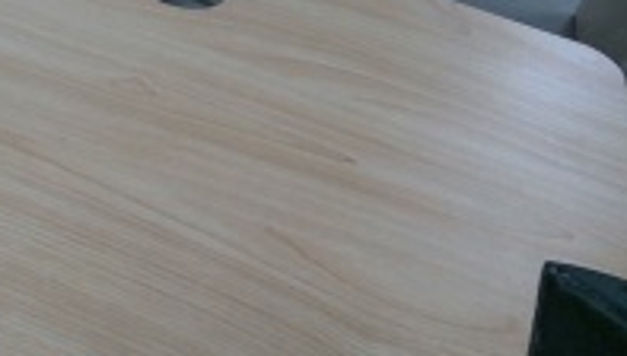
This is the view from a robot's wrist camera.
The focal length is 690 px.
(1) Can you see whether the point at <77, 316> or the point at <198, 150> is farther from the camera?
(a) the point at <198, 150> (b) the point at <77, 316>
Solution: a
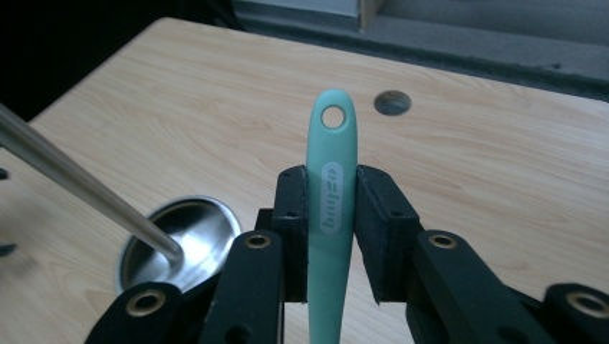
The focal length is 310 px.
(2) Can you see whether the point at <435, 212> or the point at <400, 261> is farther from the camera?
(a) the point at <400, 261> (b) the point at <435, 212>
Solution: b
